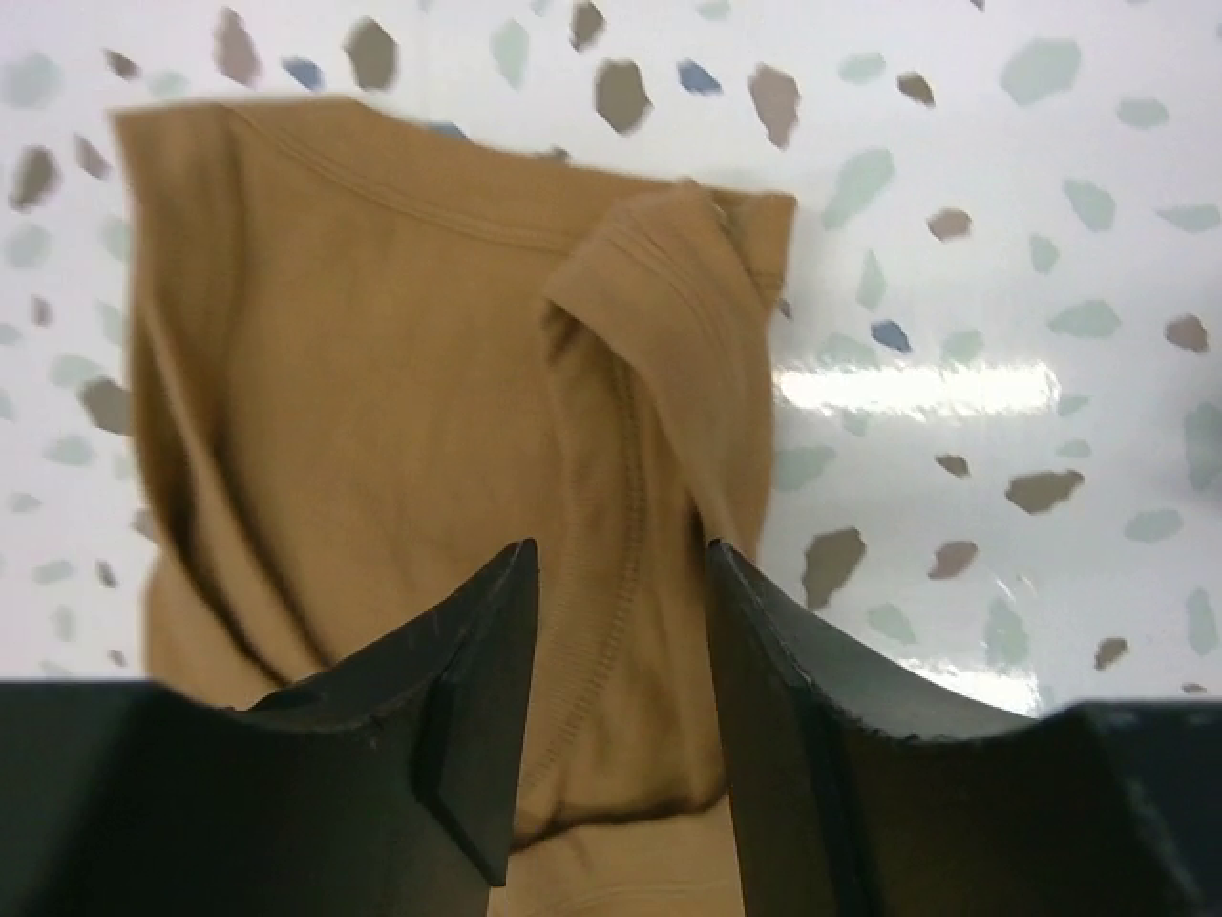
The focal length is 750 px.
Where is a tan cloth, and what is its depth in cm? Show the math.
Position in the image: (422, 348)
Edge pixels: (145, 486), (758, 532)
Span in the image = √((758 - 145)² + (532 - 486)²) = 615 px
True span ≈ 16.9 cm
Depth = focal length · true span / span in the image = 750 · 16.9 / 615 = 20.6 cm
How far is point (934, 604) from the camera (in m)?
0.203
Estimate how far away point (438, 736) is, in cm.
7.0
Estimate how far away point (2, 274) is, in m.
0.225
